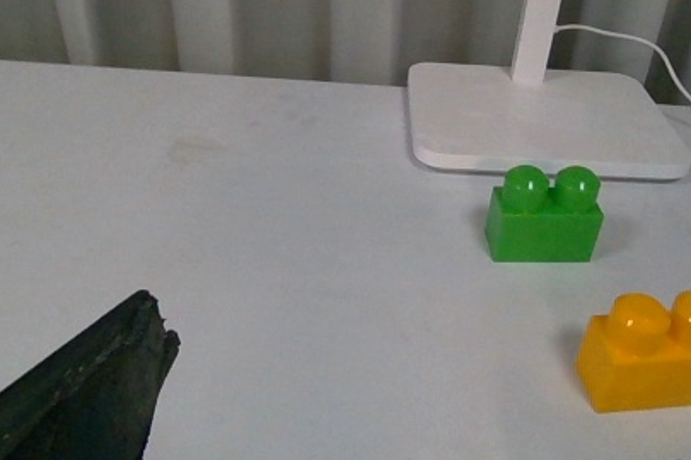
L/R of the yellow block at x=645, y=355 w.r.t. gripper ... right
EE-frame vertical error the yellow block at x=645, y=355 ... down by 6 in
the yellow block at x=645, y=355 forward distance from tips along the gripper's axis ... 6 in
